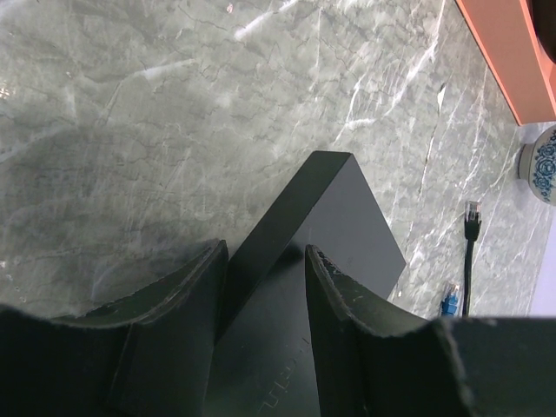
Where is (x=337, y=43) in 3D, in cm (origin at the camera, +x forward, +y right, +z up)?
(18.1, 3.2, 9.0)

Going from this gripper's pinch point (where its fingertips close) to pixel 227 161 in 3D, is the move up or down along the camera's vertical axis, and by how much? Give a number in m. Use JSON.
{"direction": "up", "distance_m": 0.039}

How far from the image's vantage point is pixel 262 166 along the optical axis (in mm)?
162

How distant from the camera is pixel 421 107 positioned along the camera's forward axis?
9.90 inches

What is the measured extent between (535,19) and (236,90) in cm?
33.4

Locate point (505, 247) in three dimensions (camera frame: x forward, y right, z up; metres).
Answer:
(0.469, 0.319, -0.051)

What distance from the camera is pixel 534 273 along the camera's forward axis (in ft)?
2.107

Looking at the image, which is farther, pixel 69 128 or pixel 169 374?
pixel 69 128

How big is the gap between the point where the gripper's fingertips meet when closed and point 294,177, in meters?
0.045

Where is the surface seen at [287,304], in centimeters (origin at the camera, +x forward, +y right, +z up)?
(15.1, 0.5, -4.1)

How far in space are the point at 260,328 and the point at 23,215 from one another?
0.094 meters

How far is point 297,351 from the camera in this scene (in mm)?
161

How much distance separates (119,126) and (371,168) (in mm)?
156

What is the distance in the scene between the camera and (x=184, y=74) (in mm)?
129

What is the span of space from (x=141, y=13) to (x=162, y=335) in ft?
0.347

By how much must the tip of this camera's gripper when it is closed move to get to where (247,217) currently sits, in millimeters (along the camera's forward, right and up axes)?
(11, -8, 14)

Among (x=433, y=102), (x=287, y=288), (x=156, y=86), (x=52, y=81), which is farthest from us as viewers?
(x=433, y=102)

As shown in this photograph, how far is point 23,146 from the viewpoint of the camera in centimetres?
10.0

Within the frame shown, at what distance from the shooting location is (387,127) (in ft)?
0.742

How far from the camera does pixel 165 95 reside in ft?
0.412

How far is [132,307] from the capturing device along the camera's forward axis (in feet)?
0.257

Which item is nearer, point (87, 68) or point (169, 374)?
point (169, 374)

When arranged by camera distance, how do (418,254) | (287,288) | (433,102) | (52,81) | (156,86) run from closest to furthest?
(52,81)
(156,86)
(287,288)
(433,102)
(418,254)

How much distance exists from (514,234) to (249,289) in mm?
508

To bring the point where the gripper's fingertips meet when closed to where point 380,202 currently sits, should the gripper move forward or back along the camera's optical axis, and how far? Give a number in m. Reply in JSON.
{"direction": "forward", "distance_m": 0.087}

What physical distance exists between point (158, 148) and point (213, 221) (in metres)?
0.039

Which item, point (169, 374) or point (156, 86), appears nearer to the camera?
point (169, 374)
